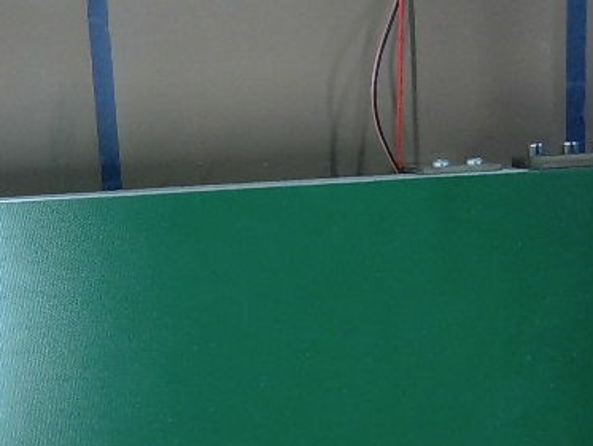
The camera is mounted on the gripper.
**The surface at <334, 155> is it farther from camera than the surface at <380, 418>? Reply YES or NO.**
YES

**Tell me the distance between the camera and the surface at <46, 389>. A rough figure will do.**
It's roughly 0.31m from the lens.

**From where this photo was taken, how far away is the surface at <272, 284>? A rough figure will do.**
It's about 0.31m away.

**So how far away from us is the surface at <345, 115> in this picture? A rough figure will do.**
The depth is 0.38m.

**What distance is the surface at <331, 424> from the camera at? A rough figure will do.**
Roughly 0.32m from the viewpoint.

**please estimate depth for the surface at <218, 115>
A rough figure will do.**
0.37m.

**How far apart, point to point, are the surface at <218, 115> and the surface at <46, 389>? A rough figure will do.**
Best guess: 0.16m.

